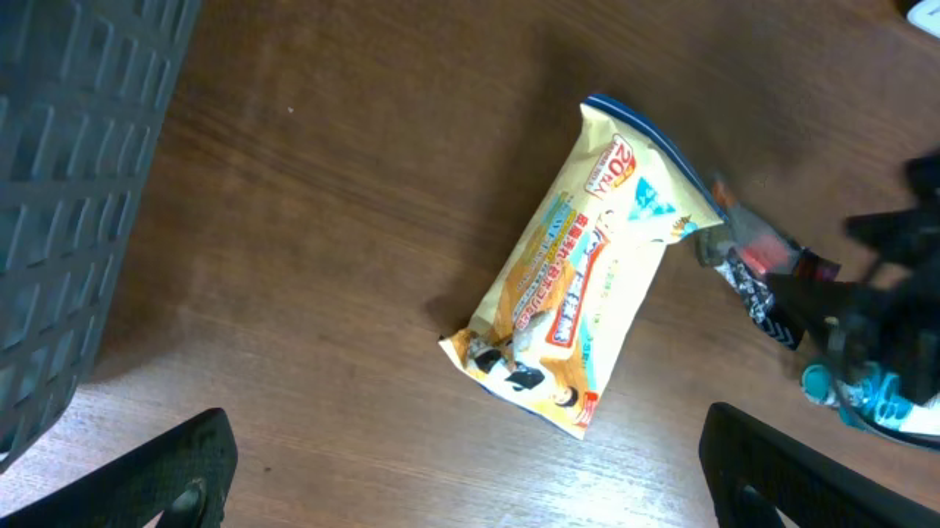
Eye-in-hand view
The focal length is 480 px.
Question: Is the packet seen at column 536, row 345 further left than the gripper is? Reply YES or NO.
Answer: NO

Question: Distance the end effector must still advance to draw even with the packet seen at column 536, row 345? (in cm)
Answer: roughly 17.2 centimeters

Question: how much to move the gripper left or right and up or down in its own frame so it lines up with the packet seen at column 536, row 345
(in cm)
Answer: 4.0 centimeters right, then 10.3 centimeters down

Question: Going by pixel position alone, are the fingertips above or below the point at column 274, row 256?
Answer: below

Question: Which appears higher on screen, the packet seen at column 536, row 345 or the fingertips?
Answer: the packet seen at column 536, row 345

